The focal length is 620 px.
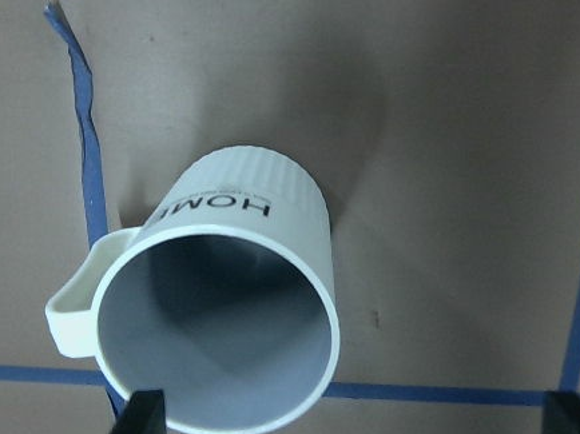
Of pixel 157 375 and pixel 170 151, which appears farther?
pixel 170 151

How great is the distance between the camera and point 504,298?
0.309m

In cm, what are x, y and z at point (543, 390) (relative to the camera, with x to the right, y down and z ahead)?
(13.4, 9.2, 33.0)

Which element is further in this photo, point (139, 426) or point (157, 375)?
point (157, 375)

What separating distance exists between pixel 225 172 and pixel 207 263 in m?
0.075

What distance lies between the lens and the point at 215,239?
0.993 feet

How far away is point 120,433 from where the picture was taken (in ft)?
0.416

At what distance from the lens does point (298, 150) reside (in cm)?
28.4

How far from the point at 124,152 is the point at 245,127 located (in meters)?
0.058

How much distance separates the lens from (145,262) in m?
0.245

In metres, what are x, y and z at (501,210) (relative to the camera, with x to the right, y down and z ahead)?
(0.100, -0.003, 0.290)

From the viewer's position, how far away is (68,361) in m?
0.339

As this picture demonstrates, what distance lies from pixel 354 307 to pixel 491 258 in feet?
0.234

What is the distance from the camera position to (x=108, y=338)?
0.710 feet

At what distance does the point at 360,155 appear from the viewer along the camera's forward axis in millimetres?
283

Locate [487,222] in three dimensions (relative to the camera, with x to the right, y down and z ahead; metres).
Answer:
(0.093, 0.003, 0.293)

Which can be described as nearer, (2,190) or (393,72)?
(393,72)

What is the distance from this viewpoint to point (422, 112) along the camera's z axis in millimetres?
273

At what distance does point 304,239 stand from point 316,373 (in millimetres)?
48

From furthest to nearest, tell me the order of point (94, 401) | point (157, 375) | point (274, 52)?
point (94, 401), point (274, 52), point (157, 375)

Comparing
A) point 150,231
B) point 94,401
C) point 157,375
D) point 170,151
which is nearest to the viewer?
point 150,231

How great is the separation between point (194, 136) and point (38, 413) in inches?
7.45

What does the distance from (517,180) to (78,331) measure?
198 millimetres
